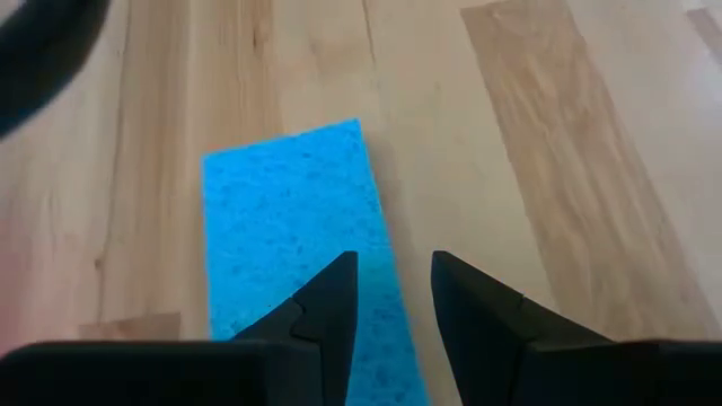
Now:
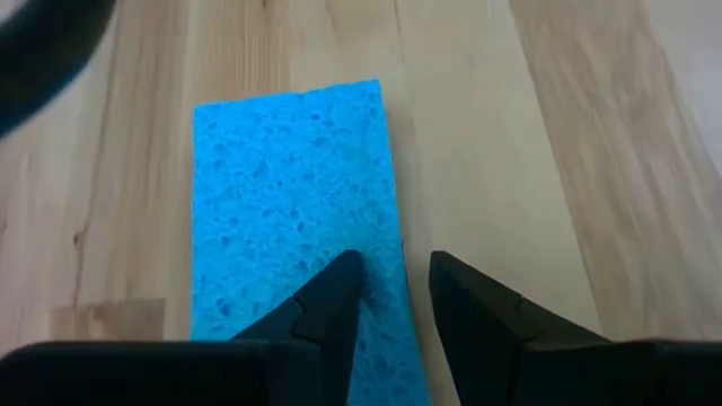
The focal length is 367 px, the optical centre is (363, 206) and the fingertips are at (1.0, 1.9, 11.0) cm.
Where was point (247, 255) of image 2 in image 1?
[254, 279]
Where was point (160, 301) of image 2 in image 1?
[176, 315]
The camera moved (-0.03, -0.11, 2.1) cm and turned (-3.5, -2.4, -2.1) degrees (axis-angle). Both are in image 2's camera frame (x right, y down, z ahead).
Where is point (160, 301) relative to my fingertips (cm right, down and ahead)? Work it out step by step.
In image 1: (176, 315)
Lens distortion: small
With the camera's turn undone = (176, 315) rotated by (3.5, 2.4, 2.1) degrees = (194, 283)
Shift in x = 194 - 160 = 34 px
Pixels from centre = 194 - 363 = -169 px
Depth = (focal length * move right - pixels from centre * move ahead) / shift = (367 * (-0.03) - (-169) * 2.1) / 34 = (-11.01 - (-354.9)) / 34 = 343.89 / 34 = 10.1 cm
Right of the camera = (x - centre x) * depth / focal length = (160 - 363) * 10.1 / 367 = -5.6 cm
Down from the camera = (y - centre y) * depth / focal length = (301 - 206) * 10.1 / 367 = 2.6 cm
Offset = (right, down, depth) - fingertips = (-5.6, 2.6, 10.1) - (1.0, 1.9, 11.0) = (-6.6, 0.7, -0.9) cm
Would closing now pinch that exact spot? no
